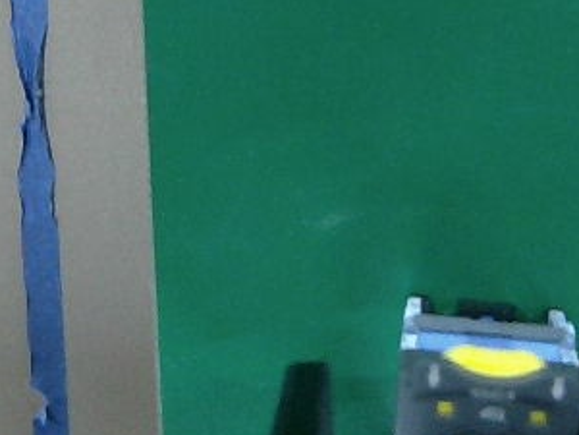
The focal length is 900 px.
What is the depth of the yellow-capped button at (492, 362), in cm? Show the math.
Physical size ≈ 1.5 cm
Edges: (446, 357), (544, 368)
Apparent size = √((544 − 446)² + (368 − 357)²) = 99 px
Distance = focal length × physical size / apparent size = 900 × 1.5 / 99 = 13.6 cm
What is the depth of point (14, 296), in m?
0.24
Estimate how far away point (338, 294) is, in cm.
16.7
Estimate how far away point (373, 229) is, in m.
0.17
